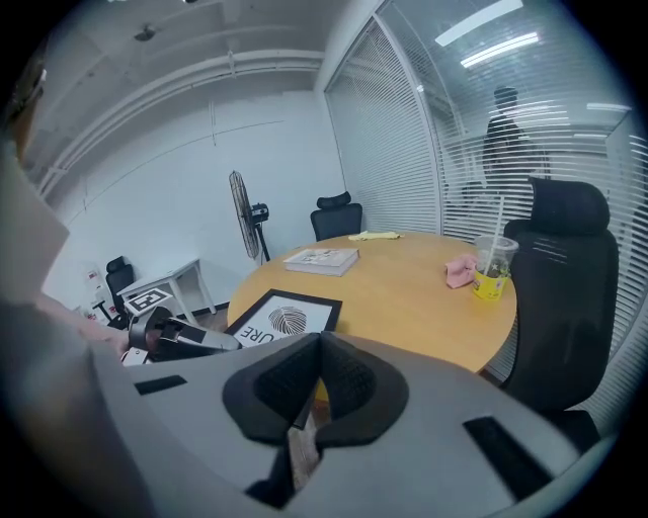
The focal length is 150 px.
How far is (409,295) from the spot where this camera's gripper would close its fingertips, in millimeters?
297

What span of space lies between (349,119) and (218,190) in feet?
5.149

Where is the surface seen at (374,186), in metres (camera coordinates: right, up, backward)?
(0.426, 0.582, -1.189)

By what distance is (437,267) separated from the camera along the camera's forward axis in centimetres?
39.9

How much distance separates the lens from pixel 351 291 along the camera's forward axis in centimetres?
38.9

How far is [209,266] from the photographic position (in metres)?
1.613

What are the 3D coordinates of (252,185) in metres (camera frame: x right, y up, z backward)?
(-0.800, 0.795, -1.557)

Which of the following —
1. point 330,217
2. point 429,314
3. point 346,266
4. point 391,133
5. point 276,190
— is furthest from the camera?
point 276,190

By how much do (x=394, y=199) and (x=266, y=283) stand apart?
3.328ft

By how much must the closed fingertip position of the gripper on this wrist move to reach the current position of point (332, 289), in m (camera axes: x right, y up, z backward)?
(0.032, -0.041, -0.308)

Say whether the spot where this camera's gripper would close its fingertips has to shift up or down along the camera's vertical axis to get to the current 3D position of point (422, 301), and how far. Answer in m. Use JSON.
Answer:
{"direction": "down", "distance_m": 0.046}

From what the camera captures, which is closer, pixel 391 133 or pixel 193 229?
pixel 391 133

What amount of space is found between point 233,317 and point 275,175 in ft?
5.476

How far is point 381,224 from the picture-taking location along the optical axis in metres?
1.253

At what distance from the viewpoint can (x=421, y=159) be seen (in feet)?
2.313

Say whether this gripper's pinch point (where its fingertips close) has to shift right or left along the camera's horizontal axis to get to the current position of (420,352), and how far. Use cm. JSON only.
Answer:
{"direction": "right", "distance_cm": 15.4}

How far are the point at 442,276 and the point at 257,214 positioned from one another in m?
1.278

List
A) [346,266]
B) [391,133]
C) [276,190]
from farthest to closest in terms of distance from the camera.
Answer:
[276,190] > [391,133] > [346,266]

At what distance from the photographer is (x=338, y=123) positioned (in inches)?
52.47

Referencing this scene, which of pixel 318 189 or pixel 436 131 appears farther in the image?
pixel 318 189

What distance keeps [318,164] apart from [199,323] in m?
2.439

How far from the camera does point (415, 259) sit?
1.591ft

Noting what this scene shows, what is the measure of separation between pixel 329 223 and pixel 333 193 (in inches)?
21.07

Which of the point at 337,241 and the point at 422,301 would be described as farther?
the point at 337,241

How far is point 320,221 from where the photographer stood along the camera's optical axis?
4.899ft

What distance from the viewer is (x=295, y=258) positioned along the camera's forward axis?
2.074 feet

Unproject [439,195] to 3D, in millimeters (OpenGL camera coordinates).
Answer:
(635, 327, -685)
